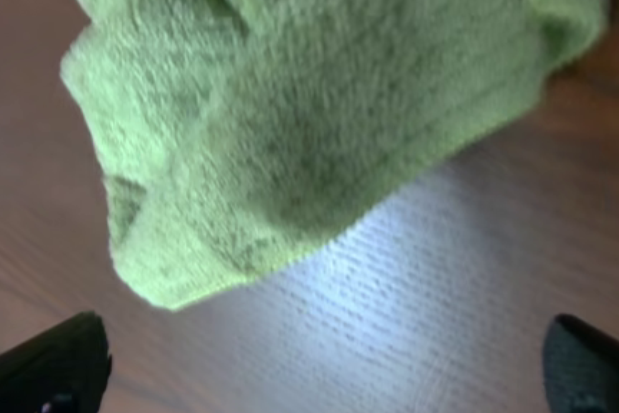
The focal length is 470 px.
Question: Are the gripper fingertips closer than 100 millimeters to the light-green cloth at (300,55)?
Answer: Yes.

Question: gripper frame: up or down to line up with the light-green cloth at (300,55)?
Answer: Up.

